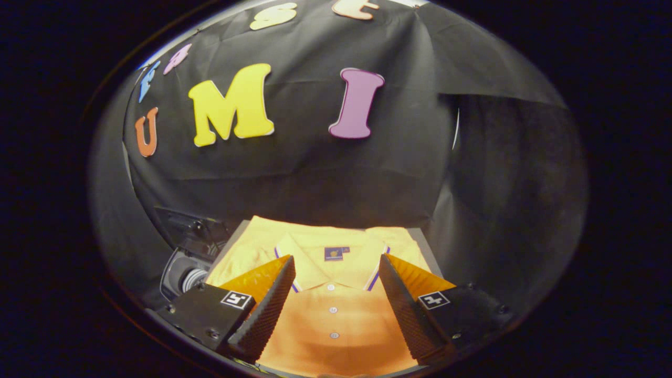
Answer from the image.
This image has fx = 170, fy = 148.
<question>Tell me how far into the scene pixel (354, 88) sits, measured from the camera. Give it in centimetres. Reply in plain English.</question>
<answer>From the lens, pixel (354, 88) is about 43.4 cm away.</answer>
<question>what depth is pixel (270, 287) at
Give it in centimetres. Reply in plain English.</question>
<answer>Looking through the camera, pixel (270, 287) is about 8.5 cm away.</answer>
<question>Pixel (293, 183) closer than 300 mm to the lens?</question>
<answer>no</answer>
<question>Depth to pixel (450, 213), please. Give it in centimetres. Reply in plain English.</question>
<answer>In this image, the depth of pixel (450, 213) is roughly 54.7 cm.</answer>
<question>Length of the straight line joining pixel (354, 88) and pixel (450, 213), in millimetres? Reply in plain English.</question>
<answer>Pixel (354, 88) and pixel (450, 213) sit about 615 mm from each other.</answer>
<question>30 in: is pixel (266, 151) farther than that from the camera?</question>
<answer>no</answer>
